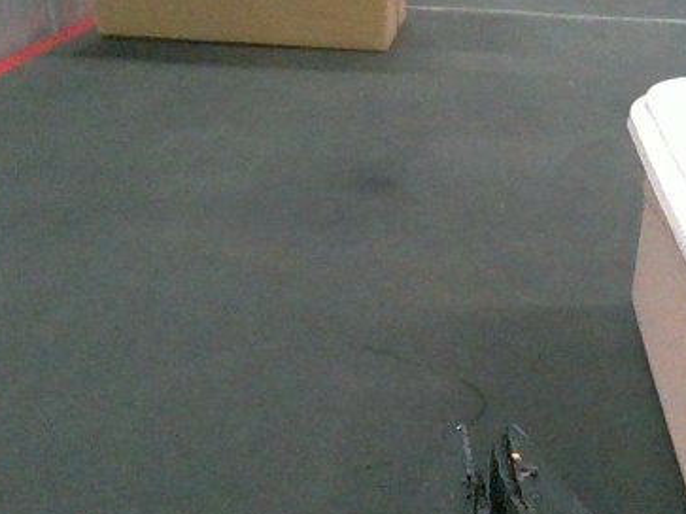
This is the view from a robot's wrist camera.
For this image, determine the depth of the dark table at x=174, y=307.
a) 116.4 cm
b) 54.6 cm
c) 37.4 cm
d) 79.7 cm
b) 54.6 cm

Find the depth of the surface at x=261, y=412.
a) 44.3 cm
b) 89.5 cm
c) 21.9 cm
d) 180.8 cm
a) 44.3 cm

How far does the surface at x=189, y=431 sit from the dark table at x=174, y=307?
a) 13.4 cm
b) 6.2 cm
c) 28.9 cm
a) 13.4 cm

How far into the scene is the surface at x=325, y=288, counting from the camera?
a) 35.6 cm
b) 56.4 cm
b) 56.4 cm

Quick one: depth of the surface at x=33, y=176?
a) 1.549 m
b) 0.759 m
b) 0.759 m

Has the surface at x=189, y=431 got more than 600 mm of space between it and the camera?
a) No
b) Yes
a) No

